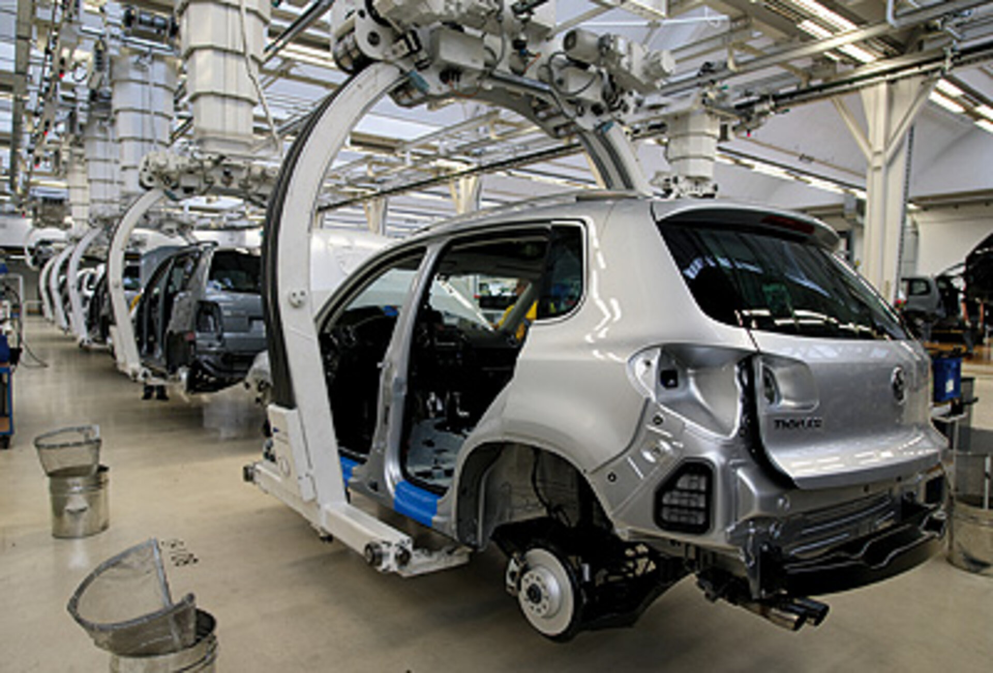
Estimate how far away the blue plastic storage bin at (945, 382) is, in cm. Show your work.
Edges: (946, 354), (946, 403)
Physical span ≈ 27.5 cm
Apparent span = 403 - 354 = 49 px
Focal length ≈ 650 px
Distance from the camera = focal length · physical span / apparent span = 650 · 27.5 / 49 = 364.8 cm
